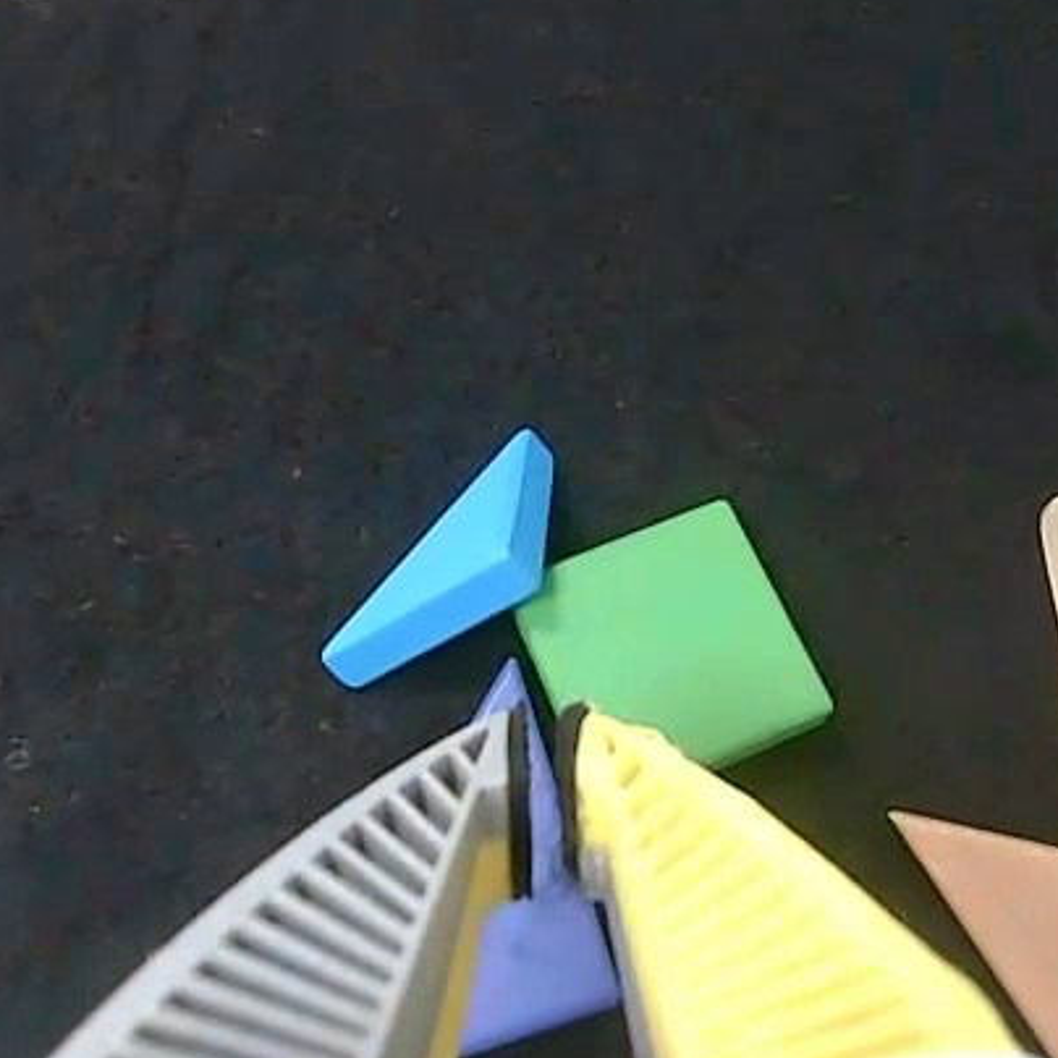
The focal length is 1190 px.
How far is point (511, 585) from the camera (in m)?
0.16
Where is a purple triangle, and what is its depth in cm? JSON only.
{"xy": [532, 957], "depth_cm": 14.9}
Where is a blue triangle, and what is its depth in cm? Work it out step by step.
Position in the image: (451, 572)
Edges: (373, 682), (552, 484)
Span in pixels = √((552 − 373)² + (682 − 484)²) = 267 px
Actual span ≈ 3.9 cm
Distance = focal length × actual span ÷ span in pixels = 1190 × 3.9 ÷ 267 = 17.4 cm
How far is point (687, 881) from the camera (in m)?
0.10
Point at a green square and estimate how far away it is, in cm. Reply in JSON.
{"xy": [674, 632], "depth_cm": 16.7}
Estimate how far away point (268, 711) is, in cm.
17.3
